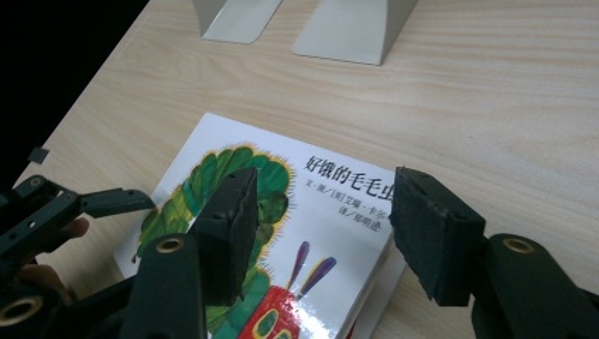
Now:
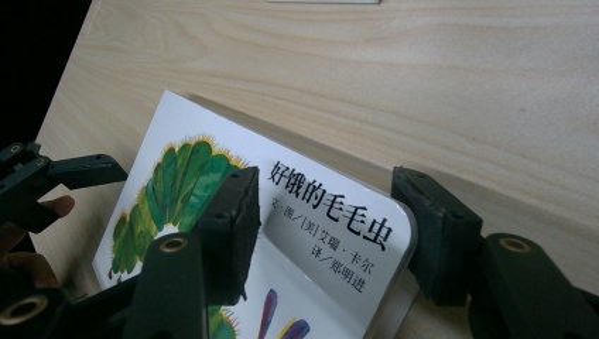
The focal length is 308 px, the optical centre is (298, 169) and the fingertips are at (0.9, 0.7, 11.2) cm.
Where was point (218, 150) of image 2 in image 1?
[259, 152]
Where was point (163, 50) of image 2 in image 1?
[196, 79]
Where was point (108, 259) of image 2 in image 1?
[133, 246]
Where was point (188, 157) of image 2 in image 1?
[229, 159]
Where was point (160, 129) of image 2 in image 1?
[200, 140]
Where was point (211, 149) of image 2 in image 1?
[252, 151]
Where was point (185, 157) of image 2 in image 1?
[226, 159]
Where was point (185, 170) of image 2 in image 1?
[225, 168]
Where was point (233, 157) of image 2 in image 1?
[273, 156]
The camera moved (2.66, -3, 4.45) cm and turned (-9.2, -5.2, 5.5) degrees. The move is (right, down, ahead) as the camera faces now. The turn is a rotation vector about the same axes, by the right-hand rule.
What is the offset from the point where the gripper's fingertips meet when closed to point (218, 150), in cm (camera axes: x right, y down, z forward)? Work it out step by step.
Match in image 1: (259, 152)
Lens distortion: small
With the camera's turn undone = (259, 152) rotated by (9.2, 5.2, -5.5) degrees = (283, 104)
Disparity in x = 283 - 218 = 65 px
Pixels from centre = 283 - 298 = -15 px
Depth = (focal length · move right - pixels from centre · move ahead) / disparity = (308 · 2.66 - (-15) · 4.45) / 65 = (819.28 - (-66.75)) / 65 = 886.03 / 65 = 13.6 cm
Right of the camera = (x - centre x) · depth / focal length = (218 - 298) · 13.6 / 308 = -3.5 cm
Down from the camera = (y - centre y) · depth / focal length = (150 - 169) · 13.6 / 308 = -0.8 cm
Offset = (right, down, depth) - fingertips = (-3.5, -0.8, 13.6) - (0.9, 0.7, 11.2) = (-4.4, -1.5, 2.4) cm
If I closed now, would that point be between the fingertips? no
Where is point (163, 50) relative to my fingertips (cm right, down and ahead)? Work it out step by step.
Match in image 1: (196, 79)
Lens distortion: small
With the camera's turn undone = (196, 79) rotated by (9.2, 5.2, -5.5) degrees = (210, 35)
Disparity in x = 210 - 163 = 47 px
Pixels from centre = 210 - 298 = -88 px
Depth = (focal length · move right - pixels from centre · move ahead) / disparity = (308 · 2.66 - (-88) · 4.45) / 47 = (819.28 - (-391.6)) / 47 = 1210.88 / 47 = 25.8 cm
Right of the camera ≈ -11.4 cm
Down from the camera ≈ -10.0 cm
Offset = (right, down, depth) - fingertips = (-11.4, -10.0, 25.8) - (0.9, 0.7, 11.2) = (-12.3, -10.7, 14.6) cm
If I closed now, would that point be between the fingertips? no
